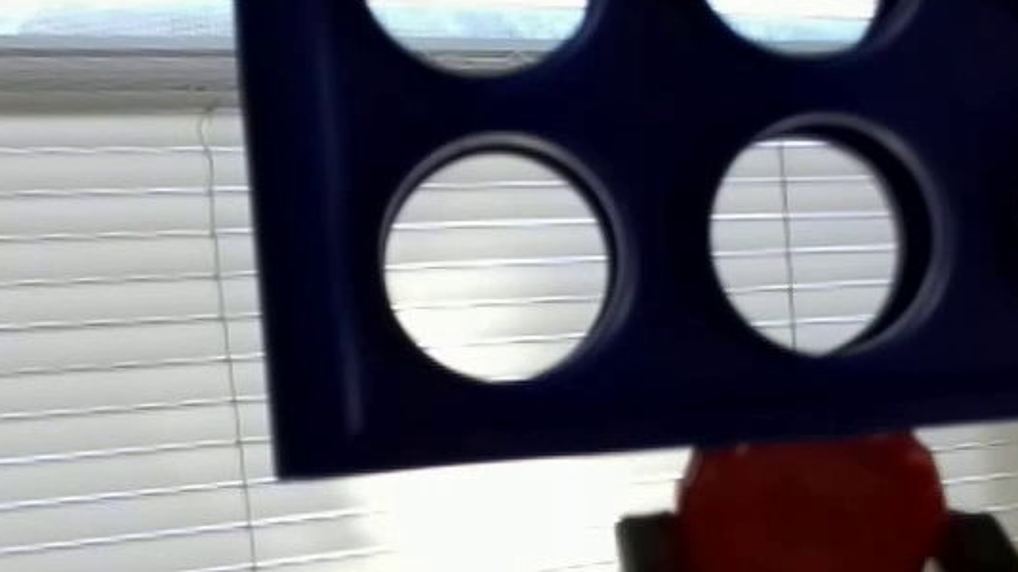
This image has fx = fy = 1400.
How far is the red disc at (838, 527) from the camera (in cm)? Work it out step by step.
Actual size ≈ 3.0 cm
Edge pixels: (683, 539), (943, 520)
Size in the image = √((943 - 683)² + (539 - 520)²) = 261 px
Distance from the camera = focal length × actual size / size in the image = 1400 × 3.0 / 261 = 16.1 cm
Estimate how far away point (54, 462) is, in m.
0.683
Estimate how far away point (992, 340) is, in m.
0.158
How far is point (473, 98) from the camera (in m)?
0.148
